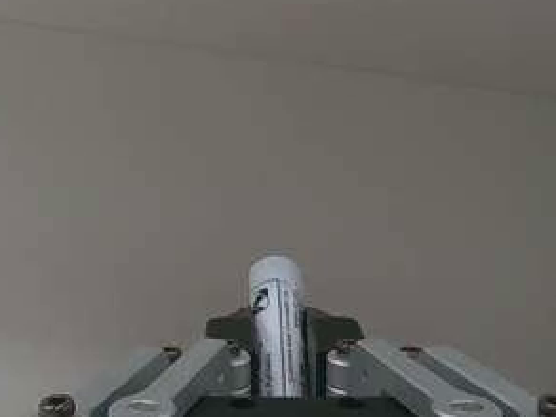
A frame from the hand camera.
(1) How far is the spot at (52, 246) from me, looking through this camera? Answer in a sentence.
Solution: I'd say 42.1 cm.
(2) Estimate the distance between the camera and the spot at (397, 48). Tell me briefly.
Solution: Roughly 38.1 cm from the viewpoint.
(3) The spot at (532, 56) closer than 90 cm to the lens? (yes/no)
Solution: yes
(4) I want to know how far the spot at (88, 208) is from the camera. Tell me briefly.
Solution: About 42.3 cm from the camera.
